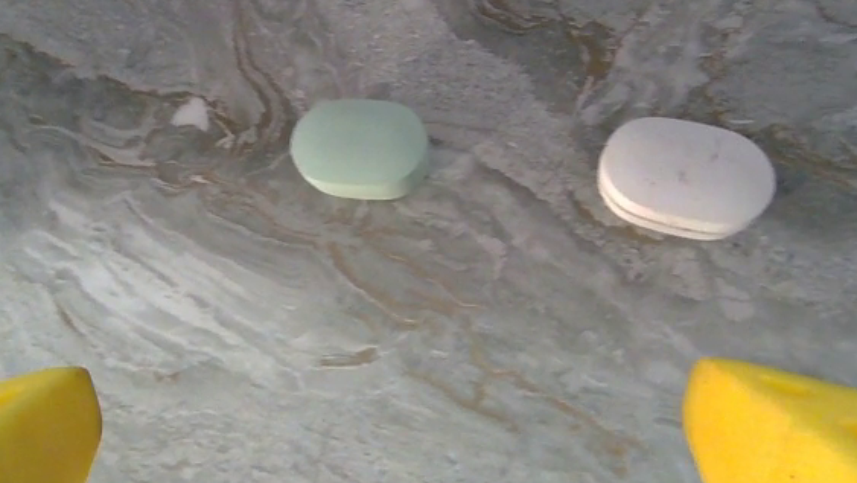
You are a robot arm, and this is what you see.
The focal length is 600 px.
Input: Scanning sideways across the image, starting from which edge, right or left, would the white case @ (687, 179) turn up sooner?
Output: Right.
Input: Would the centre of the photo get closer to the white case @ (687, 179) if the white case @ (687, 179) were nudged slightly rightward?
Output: No.
